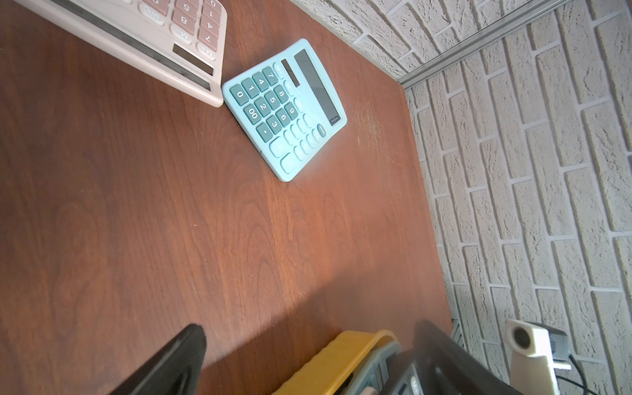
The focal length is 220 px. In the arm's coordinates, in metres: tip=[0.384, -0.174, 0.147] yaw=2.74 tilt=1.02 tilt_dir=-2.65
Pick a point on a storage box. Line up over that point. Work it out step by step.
Storage box: at (342, 353)
Where the gripper would land: (194, 298)
Offset right in the image ≈ 0.143 m
Offset up in the image ≈ -0.061 m
Image right, in the arm's axes = (cos(yaw), sin(yaw)) = (cos(2.74), sin(2.74)) = (-0.920, 0.391)
Image up, in the arm's axes = (-sin(yaw), cos(yaw)) = (-0.391, -0.920)
Move = offset right × image right + offset up × image up = 0.143 × (-0.920, 0.391) + (-0.061) × (-0.391, -0.920) = (-0.108, 0.112) m
Goal = tip + move = (0.384, -0.174) + (-0.108, 0.112) = (0.276, -0.062) m
Distance to move = √((-0.108)² + 0.112²) = 0.156 m
Lined up already (within 0.02 m)? 0.156 ≥ 0.02, so no
